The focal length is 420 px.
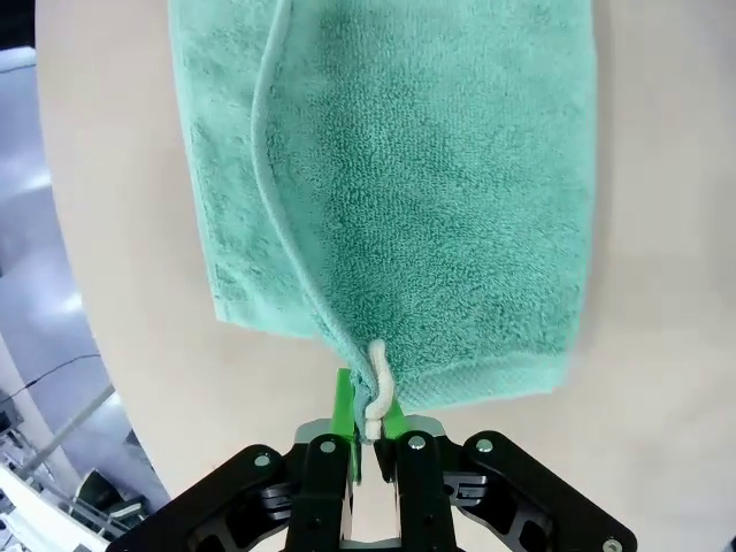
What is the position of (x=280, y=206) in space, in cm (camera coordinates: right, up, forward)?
(-3.9, 3.5, 18.4)

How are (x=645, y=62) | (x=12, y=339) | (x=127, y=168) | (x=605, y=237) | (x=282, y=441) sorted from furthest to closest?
1. (x=12, y=339)
2. (x=282, y=441)
3. (x=127, y=168)
4. (x=605, y=237)
5. (x=645, y=62)

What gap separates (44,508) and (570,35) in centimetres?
133.1

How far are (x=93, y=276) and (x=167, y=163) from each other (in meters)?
0.128

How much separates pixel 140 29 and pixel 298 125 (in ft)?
0.412

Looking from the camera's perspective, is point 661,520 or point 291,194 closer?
point 291,194

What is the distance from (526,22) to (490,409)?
7.84 inches

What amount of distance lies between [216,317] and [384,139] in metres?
0.153

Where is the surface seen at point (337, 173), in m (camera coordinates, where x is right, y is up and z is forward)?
(-0.013, 0.049, 0.181)

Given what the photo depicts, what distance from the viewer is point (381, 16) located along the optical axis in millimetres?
150

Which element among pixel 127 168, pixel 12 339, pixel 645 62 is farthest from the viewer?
pixel 12 339

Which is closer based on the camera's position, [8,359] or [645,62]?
[645,62]

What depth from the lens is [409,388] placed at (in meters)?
0.188

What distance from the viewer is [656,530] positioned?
23.8 centimetres

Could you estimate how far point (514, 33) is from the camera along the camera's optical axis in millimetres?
141

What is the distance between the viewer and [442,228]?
178 millimetres

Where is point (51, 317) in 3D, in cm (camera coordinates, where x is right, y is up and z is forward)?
(-176.6, -19.6, 186.1)

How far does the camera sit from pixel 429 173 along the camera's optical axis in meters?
0.171

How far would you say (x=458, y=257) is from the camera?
0.180 meters

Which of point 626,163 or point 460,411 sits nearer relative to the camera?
point 626,163

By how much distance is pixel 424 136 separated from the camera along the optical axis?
166 millimetres

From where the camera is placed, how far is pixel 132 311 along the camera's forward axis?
274 mm

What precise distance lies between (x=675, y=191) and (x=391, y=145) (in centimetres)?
13.3
